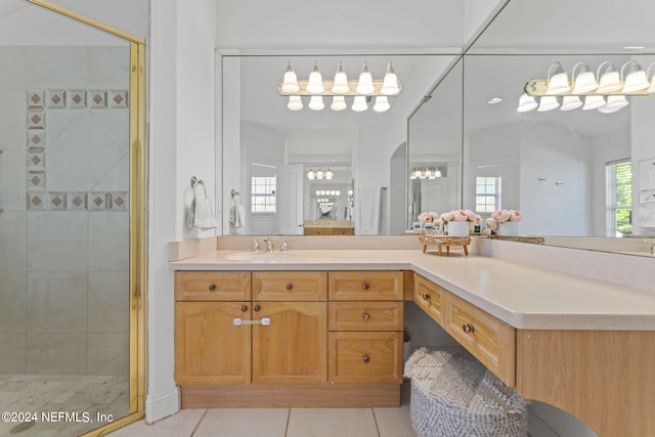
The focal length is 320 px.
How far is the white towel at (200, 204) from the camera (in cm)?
185.2
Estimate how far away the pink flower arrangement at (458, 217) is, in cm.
206.2
